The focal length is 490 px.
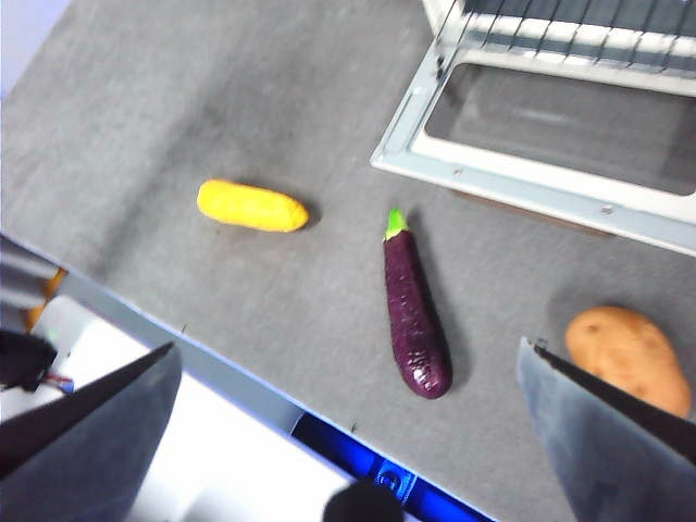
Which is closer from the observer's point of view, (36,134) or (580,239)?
(580,239)

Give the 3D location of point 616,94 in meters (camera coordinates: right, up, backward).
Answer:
(0.232, 0.149, -0.441)

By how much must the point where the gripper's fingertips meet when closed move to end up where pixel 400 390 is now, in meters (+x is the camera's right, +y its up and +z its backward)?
(0.038, -0.088, -0.291)

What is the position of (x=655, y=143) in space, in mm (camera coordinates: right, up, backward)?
(251, 98, -415)

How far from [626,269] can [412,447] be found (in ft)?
0.738

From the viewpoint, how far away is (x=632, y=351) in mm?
323

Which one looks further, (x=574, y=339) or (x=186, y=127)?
(x=186, y=127)

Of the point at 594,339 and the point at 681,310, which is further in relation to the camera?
the point at 681,310

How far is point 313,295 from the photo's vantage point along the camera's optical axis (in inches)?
19.02

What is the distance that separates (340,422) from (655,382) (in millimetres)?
246

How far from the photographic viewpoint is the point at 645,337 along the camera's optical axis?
327 mm

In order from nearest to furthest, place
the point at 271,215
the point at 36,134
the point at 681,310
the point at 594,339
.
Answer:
the point at 594,339
the point at 681,310
the point at 271,215
the point at 36,134

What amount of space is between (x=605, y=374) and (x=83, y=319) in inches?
21.46

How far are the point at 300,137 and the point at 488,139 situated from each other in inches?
8.16

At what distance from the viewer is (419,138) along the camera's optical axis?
45.1cm

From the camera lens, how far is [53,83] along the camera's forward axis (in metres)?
0.754

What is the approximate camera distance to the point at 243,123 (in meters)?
0.589

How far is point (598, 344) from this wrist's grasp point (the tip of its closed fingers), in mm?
263

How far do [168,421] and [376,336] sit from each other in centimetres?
33.9

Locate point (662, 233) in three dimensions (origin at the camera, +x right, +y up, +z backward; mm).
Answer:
(216, 19, -348)

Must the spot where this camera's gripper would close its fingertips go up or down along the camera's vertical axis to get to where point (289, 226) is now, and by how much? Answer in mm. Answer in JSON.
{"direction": "up", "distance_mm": 59}

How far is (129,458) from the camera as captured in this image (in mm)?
103

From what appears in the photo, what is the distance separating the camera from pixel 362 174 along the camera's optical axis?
50.8 centimetres

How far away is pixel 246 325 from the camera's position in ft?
1.640

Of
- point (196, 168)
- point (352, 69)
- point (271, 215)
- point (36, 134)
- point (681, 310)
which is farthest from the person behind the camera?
point (36, 134)

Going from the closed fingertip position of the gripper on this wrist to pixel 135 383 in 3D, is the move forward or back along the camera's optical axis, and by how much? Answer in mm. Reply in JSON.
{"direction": "back", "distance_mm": 31}

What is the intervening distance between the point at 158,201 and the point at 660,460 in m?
0.600
